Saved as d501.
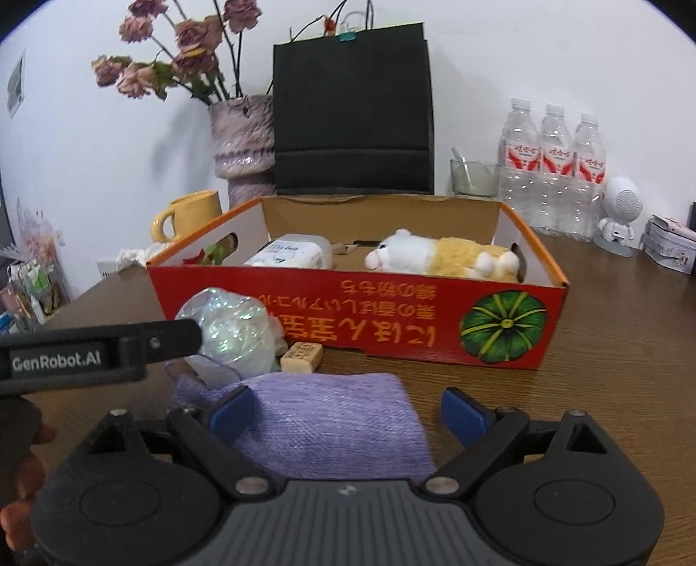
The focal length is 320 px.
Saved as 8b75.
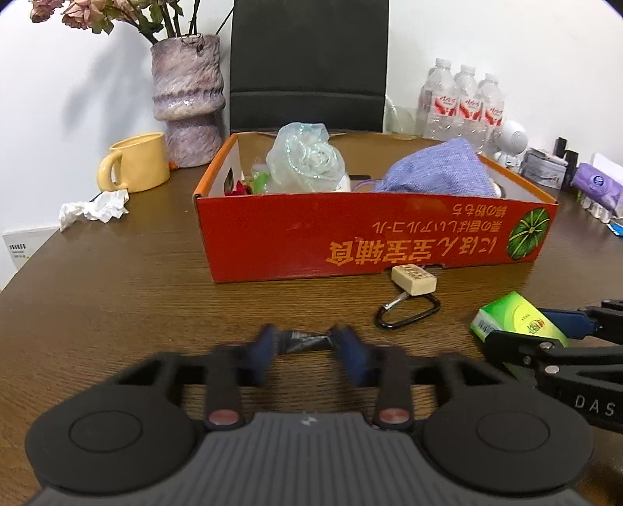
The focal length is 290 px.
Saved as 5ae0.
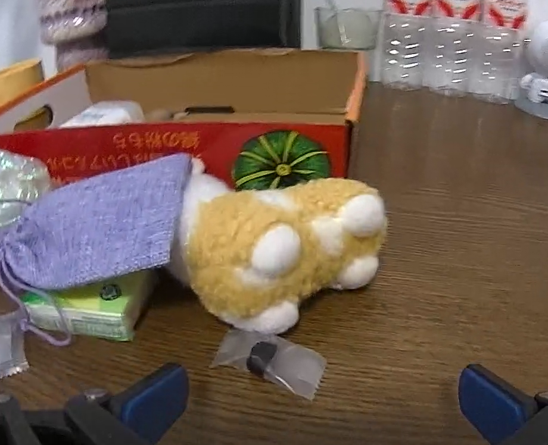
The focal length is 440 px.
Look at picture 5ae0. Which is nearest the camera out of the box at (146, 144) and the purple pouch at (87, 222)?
The purple pouch.

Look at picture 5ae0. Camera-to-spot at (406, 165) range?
36.2 cm.

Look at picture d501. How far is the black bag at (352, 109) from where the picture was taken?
41.7 cm.

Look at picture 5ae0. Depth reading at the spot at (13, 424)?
6.9 cm.

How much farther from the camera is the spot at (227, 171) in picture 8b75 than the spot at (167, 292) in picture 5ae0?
3.9 cm.

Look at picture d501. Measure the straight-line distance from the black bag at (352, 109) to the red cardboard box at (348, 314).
36.4 cm.

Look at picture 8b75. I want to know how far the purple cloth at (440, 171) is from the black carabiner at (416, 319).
15.1 cm.

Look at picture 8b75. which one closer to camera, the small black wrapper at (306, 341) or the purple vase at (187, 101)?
The small black wrapper.

